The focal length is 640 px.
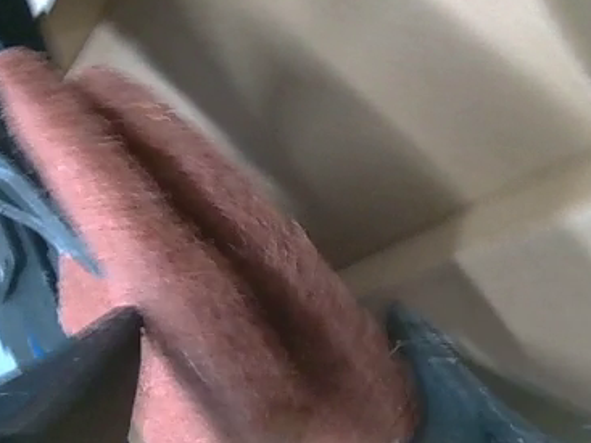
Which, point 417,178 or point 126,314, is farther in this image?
point 417,178

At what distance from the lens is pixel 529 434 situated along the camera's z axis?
0.240ft

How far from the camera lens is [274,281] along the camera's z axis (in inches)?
4.91

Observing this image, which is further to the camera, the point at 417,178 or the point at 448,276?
the point at 417,178

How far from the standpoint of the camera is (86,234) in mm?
140

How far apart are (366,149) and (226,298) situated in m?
0.087

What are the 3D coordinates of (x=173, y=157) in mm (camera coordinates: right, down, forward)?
(-26, -14, 135)

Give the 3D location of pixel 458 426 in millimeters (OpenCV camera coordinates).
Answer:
(22, 28, 87)

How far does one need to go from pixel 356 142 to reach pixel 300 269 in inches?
3.05

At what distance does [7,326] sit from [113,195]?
0.429 m

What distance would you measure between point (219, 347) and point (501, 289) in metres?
0.064

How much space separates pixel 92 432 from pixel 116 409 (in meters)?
0.015

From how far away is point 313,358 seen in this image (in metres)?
0.121

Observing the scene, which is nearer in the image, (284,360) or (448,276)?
(284,360)

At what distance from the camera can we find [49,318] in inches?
16.93

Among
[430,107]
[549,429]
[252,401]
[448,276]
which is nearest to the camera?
[549,429]

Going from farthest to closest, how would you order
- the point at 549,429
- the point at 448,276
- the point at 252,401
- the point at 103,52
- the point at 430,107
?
1. the point at 103,52
2. the point at 430,107
3. the point at 448,276
4. the point at 252,401
5. the point at 549,429

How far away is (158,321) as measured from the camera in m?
0.126

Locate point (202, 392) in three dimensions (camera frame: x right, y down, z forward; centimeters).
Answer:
(-1.8, 3.3, 12.0)

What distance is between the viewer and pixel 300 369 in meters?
0.123

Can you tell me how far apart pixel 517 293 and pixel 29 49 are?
129mm

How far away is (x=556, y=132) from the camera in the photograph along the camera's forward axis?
6.08 inches

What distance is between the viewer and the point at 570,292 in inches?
5.03
